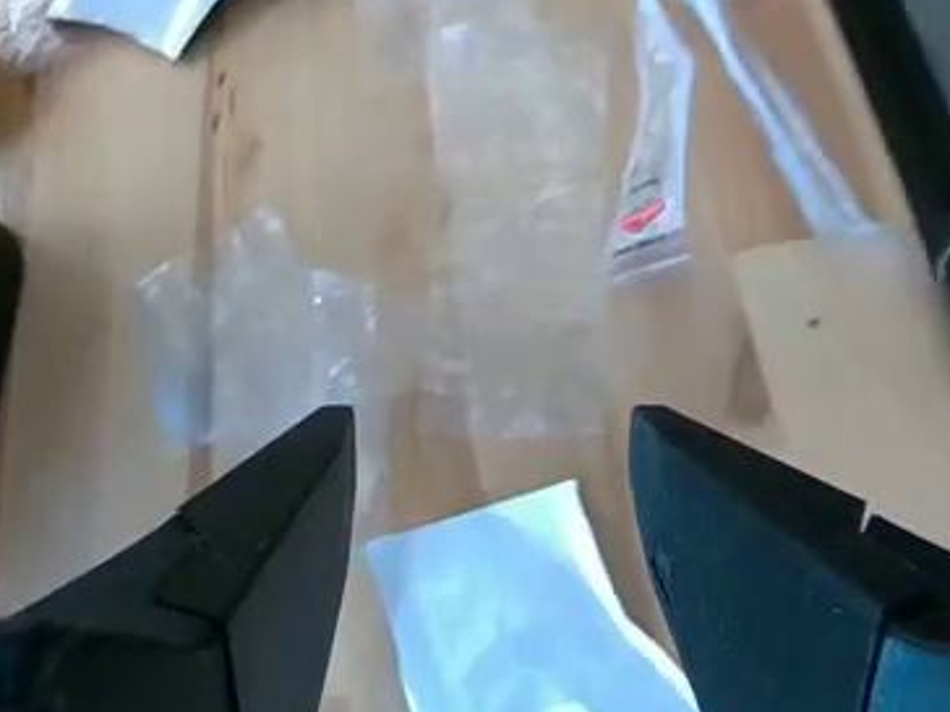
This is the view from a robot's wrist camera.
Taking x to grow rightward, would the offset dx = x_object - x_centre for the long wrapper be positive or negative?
Positive

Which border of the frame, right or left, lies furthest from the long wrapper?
Left

